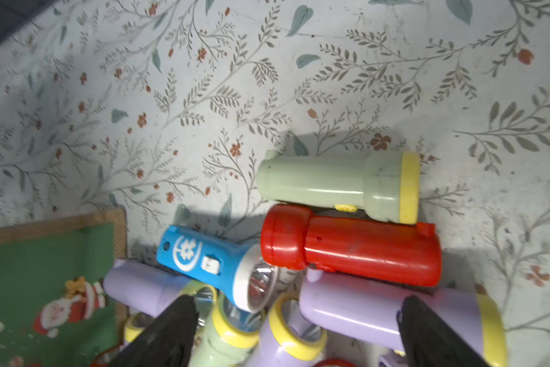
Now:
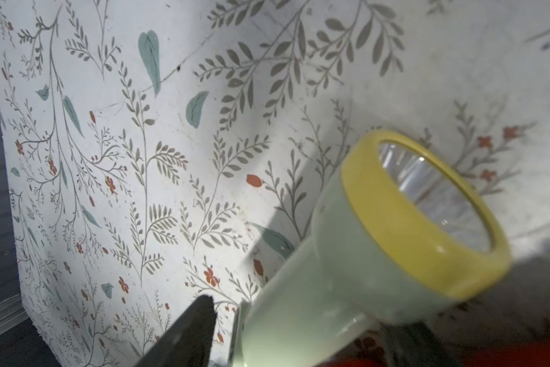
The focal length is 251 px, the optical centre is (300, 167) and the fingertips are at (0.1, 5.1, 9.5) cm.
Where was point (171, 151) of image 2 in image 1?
[271, 67]
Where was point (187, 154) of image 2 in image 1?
[281, 76]
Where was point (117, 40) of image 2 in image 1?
out of view
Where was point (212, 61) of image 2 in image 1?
[334, 48]
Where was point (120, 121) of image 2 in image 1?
[247, 29]
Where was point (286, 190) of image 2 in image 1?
[326, 128]
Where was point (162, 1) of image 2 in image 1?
[329, 4]
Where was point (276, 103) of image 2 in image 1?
[351, 88]
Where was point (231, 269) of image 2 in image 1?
[255, 152]
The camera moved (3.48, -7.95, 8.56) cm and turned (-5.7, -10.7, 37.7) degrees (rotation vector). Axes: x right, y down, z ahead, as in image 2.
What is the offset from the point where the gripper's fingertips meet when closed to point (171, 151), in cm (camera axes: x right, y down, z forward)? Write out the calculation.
In image 1: (271, 67)
Lens distortion: small, but non-square pixels can throw off triangulation
Depth ≈ 14.9 cm
Right of the camera = (x − centre x) × depth ÷ focal length = (171 − 300) × 14.9 ÷ 251 = -7.7 cm
Down from the camera = (y − centre y) × depth ÷ focal length = (151 − 167) × 14.9 ÷ 251 = -0.9 cm
Offset = (right, down, depth) − fingertips = (-7.7, -0.9, 14.9) − (0.1, 5.1, 9.5) = (-7.8, -6.0, 5.4) cm
Between the fingers? no
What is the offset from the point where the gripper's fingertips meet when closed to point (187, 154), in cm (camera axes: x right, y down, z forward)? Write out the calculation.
In image 1: (281, 76)
Lens distortion: small, but non-square pixels can throw off triangulation
Depth ≈ 14.3 cm
Right of the camera = (x − centre x) × depth ÷ focal length = (187 − 300) × 14.3 ÷ 251 = -6.4 cm
Down from the camera = (y − centre y) × depth ÷ focal length = (154 − 167) × 14.3 ÷ 251 = -0.7 cm
Offset = (right, down, depth) − fingertips = (-6.4, -0.7, 14.3) − (0.1, 5.1, 9.5) = (-6.5, -5.8, 4.8) cm
Between the fingers? no
